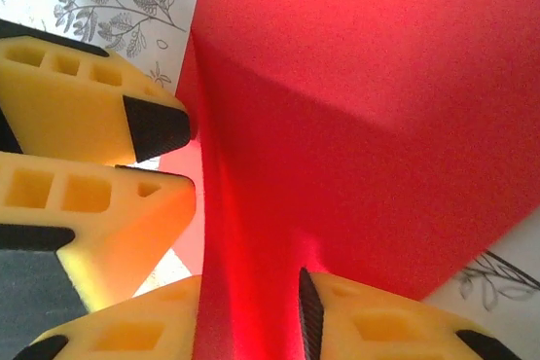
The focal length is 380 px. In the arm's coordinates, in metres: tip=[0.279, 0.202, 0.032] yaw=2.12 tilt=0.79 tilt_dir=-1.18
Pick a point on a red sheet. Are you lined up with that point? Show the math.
Red sheet: pixel (380, 51)
Going straight down, the gripper lands at: (310, 254)
Gap right in the picture ≈ 0.017 m
Gap up in the picture ≈ 0.056 m
Picture right, in the arm's axes = (cos(yaw), sin(yaw)) = (cos(2.12), sin(2.12)) = (-0.522, 0.853)
Picture up, in the arm's axes = (-sin(yaw), cos(yaw)) = (-0.853, -0.522)
Move = gap right · picture right + gap up · picture up = 0.017 · (-0.522, 0.853) + 0.056 · (-0.853, -0.522) = (-0.057, -0.015) m
New position = tip + move = (0.279, 0.202) + (-0.057, -0.015) = (0.222, 0.187) m
Distance to move = √((-0.057)² + (-0.015)²) = 0.059 m
Lined up (within 0.02 m)? 0.059 ≥ 0.02, so no
